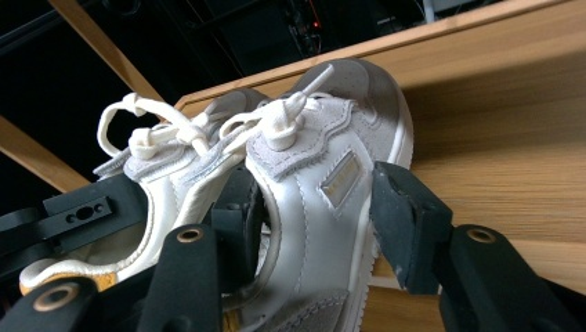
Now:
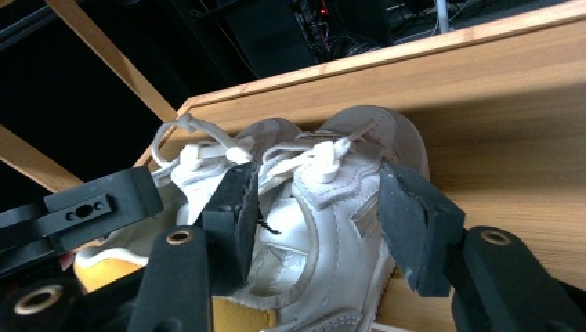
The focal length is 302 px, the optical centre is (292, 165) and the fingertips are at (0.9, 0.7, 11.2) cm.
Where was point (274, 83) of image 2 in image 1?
[267, 77]
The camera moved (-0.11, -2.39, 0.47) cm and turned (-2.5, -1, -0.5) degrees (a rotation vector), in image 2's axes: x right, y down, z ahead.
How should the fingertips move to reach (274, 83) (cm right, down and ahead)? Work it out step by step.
Match in image 1: (267, 77)
Lens distortion: small
With the camera's turn undone = (267, 77) rotated by (2.5, 1, 0.5) degrees = (273, 62)
Parallax in y = 62 - 83 = -21 px
Pixels from centre = 62 - 165 = -103 px
Depth = (focal length * move down - pixels from centre * move ahead) / parallax = (302 * (-2.39) - (-103) * 0.47) / (-21) = (-721.78 - (-48.41)) / (-21) = -673.37 / (-21) = 32.1 cm
Right of the camera = (x - centre x) * depth / focal length = (274 - 292) * 32.1 / 302 = -1.9 cm
Down from the camera = (y - centre y) * depth / focal length = (83 - 165) * 32.1 / 302 = -8.7 cm
From the fingertips = (right, down, depth) - fingertips = (-1.9, -8.7, 32.1) - (0.9, 0.7, 11.2) = (-2.8, -9.4, 20.9) cm
Between the fingers? no
